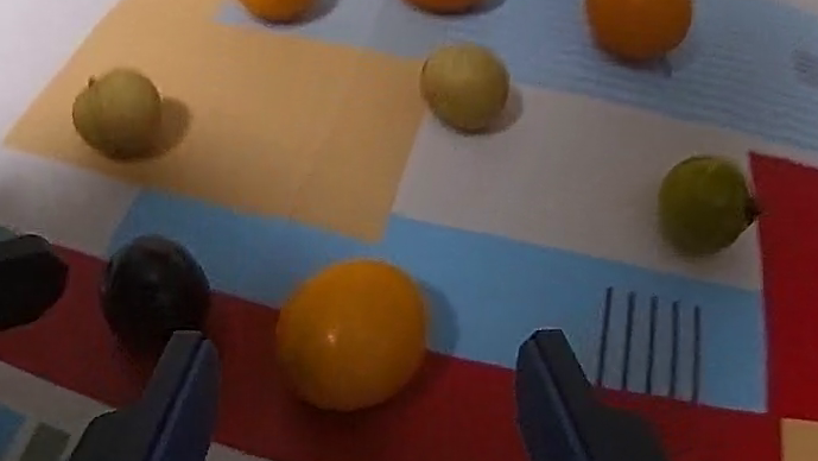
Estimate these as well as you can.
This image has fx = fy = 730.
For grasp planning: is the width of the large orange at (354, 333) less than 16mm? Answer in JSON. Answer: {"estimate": false}
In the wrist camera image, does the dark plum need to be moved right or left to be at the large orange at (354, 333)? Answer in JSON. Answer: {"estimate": "right"}
